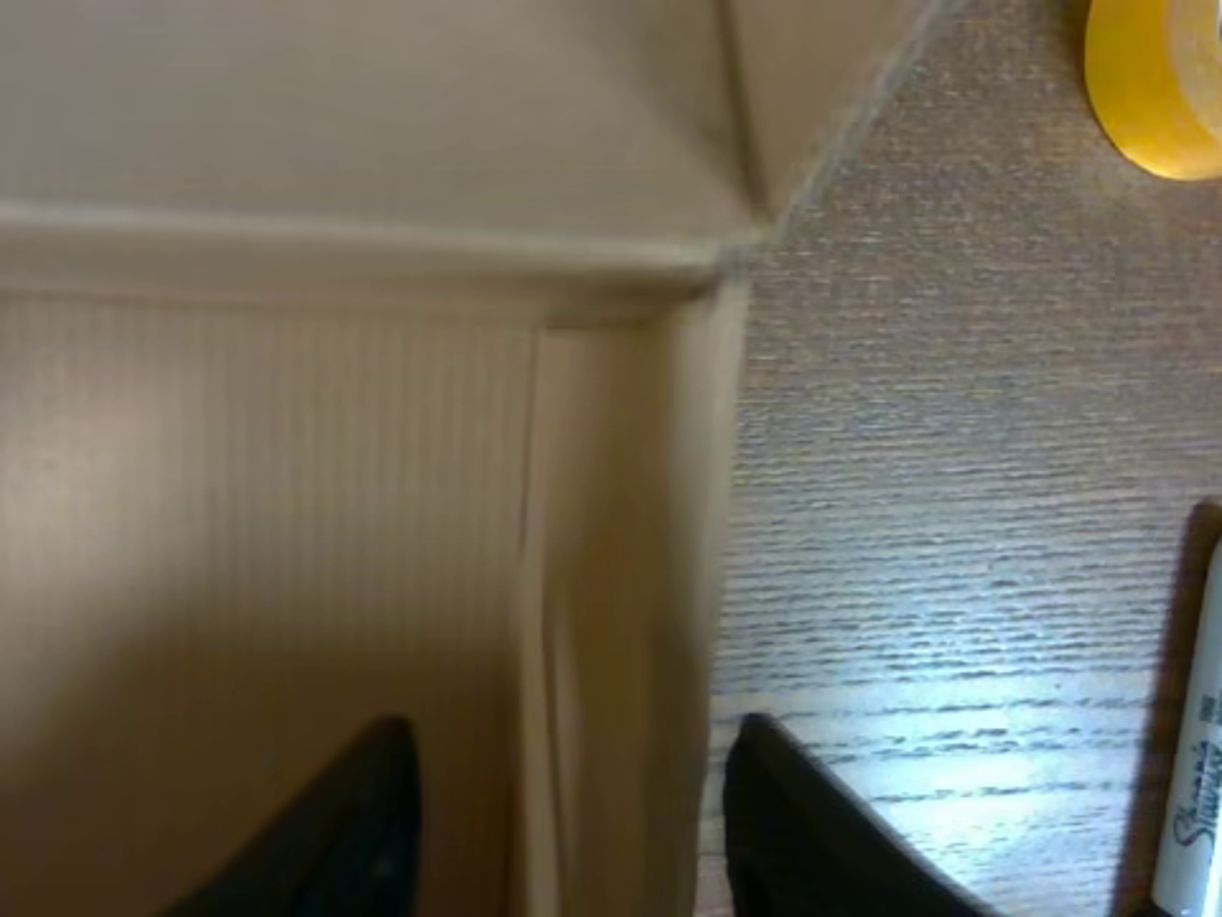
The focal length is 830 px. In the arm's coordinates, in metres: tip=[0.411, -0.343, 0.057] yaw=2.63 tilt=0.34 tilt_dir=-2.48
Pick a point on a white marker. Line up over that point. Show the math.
White marker: at (1205, 790)
Spot straight below the gripper: (539, 591)
Offset right in the image: about 0.142 m
Offset up in the image: about -0.046 m
Image right, in the arm's axes = (cos(yaw), sin(yaw)) = (cos(2.63), sin(2.63)) = (-0.872, 0.490)
Image up, in the arm's axes = (-sin(yaw), cos(yaw)) = (-0.490, -0.872)
Move = offset right * image right + offset up * image up = 0.142 * (-0.872, 0.490) + (-0.046) * (-0.490, -0.872) = (-0.101, 0.110) m
Goal = tip + move = (0.411, -0.343) + (-0.101, 0.110) = (0.310, -0.233) m
Length of the move = sqrt((-0.101)^2 + 0.110^2) = 0.149 m
Lined up already (within 0.02 m)? 0.149 >= 0.02, so no
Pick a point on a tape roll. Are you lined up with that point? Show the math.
Tape roll: at (1205, 118)
Spot straight below the gripper: (539, 591)
Offset right in the image: about 0.116 m
Offset up in the image: about 0.088 m
Image right, in the arm's axes = (cos(yaw), sin(yaw)) = (cos(2.63), sin(2.63)) = (-0.872, 0.490)
Image up, in the arm's axes = (-sin(yaw), cos(yaw)) = (-0.490, -0.872)
Move = offset right * image right + offset up * image up = 0.116 * (-0.872, 0.490) + 0.088 * (-0.490, -0.872) = (-0.144, -0.020) m
Goal = tip + move = (0.411, -0.343) + (-0.144, -0.020) = (0.267, -0.363) m
Length of the move = sqrt((-0.144)^2 + (-0.020)^2) = 0.145 m
Lined up (within 0.02 m)? 0.145 >= 0.02, so no
